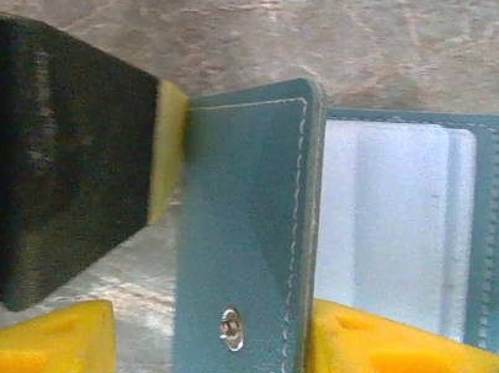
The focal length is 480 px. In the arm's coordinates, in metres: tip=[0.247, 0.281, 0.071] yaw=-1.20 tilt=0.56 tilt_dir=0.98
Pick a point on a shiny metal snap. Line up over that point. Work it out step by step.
Shiny metal snap: pixel (232, 330)
Spot straight below the gripper: (220, 304)
Error right in the image ≈ 0.003 m
Error up in the image ≈ -0.006 m
Image right, in the arm's axes = (cos(yaw), sin(yaw)) = (cos(-1.20), sin(-1.20)) = (0.362, -0.932)
Image up, in the arm's axes = (-sin(yaw), cos(yaw)) = (0.932, 0.362)
Move = error right × image right + error up × image up = 0.003 × (0.362, -0.932) + (-0.006) × (0.932, 0.362) = (-0.005, -0.005) m
New position = tip + move = (0.247, 0.281) + (-0.005, -0.005) = (0.242, 0.276) m
Distance to move = √((-0.005)² + (-0.005)²) = 0.007 m
Lined up to begin with (within 0.02 m)? 0.007 < 0.02, so yes
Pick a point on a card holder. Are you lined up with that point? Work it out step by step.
Card holder: pixel (248, 219)
Spot straight below the gripper: (220, 304)
Error right in the image ≈ 0.006 m
Error up in the image ≈ 0.019 m
Image right, in the arm's axes = (cos(yaw), sin(yaw)) = (cos(-1.20), sin(-1.20)) = (0.362, -0.932)
Image up, in the arm's axes = (-sin(yaw), cos(yaw)) = (0.932, 0.362)
Move = error right × image right + error up × image up = 0.006 × (0.362, -0.932) + 0.019 × (0.932, 0.362) = (0.020, 0.001) m
New position = tip + move = (0.247, 0.281) + (0.020, 0.001) = (0.267, 0.282) m
Distance to move = √(0.020² + 0.001²) = 0.02002 m
Lined up (within 0.02 m)? 0.02002 ≥ 0.02, so no
